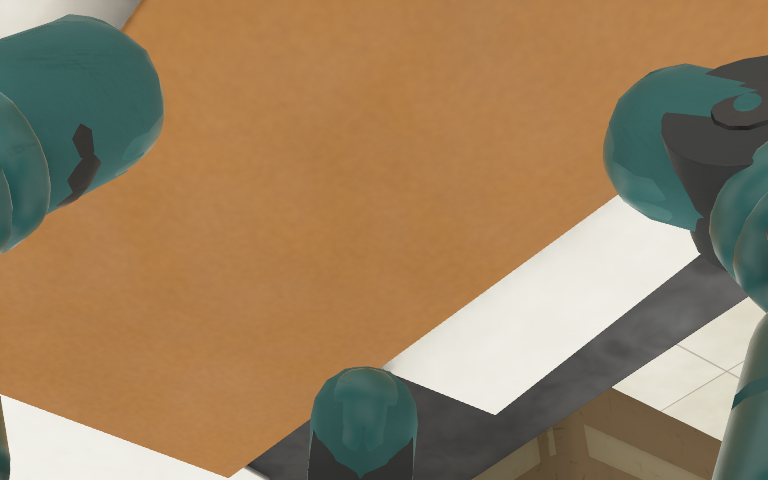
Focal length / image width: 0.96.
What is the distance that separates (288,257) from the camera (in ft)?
1.228

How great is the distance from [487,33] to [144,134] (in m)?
0.215

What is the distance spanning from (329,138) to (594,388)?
282 mm

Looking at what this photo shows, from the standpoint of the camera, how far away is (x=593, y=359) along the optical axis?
1.572 feet

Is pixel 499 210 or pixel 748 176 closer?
pixel 748 176

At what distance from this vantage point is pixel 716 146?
0.089 m

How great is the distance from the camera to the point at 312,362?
0.433 m

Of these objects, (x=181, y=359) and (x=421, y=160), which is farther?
(x=181, y=359)

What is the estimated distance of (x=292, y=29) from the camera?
289 millimetres

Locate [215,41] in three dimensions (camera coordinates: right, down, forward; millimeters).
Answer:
(-67, -79, 292)

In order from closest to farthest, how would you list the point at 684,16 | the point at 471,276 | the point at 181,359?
the point at 684,16 → the point at 471,276 → the point at 181,359

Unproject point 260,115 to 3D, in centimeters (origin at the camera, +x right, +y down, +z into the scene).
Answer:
(-5.3, -5.3, 31.6)

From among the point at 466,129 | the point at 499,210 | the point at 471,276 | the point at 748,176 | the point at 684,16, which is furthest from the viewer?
the point at 471,276

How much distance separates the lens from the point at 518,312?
0.447 m

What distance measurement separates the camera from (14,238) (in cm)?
8.7

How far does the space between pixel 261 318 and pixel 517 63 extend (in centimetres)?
19.7

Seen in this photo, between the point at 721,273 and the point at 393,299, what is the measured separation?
0.190 m

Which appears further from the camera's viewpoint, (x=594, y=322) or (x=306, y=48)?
(x=594, y=322)

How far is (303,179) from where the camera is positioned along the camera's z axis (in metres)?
0.340

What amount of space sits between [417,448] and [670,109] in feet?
1.625

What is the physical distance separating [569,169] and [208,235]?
17.6cm

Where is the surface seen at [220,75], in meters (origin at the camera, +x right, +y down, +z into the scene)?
(-0.067, -0.067, 0.302)

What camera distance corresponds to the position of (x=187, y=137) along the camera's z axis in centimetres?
32.2
